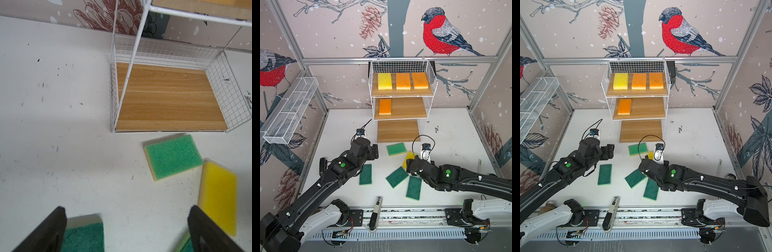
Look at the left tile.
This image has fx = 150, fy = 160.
> Robot, how far are your fingertips from the bottom board near column 167, row 100? Reply in plain English.
32.8 cm from the fingertips.
